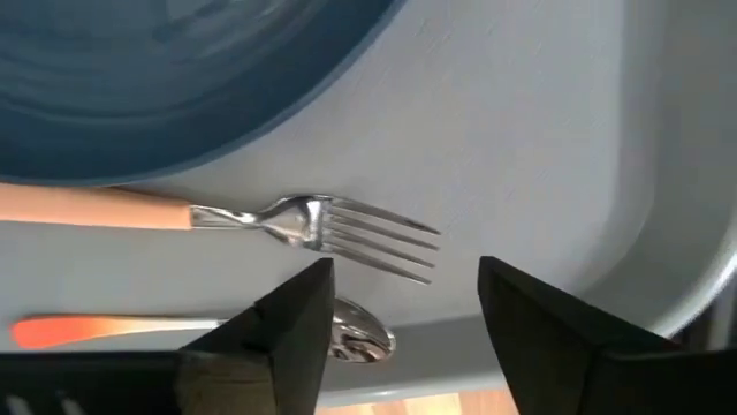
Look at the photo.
In this image, the tray seen at <518, 138> sits on the gripper's right.
From the fingertips, the distance to the orange-handled fork seen at <232, 216> comes to 7.8cm.
In the wrist view, the vertical jog that puts the tool tip in line with the tray seen at <518, 138> is 3.2cm up.
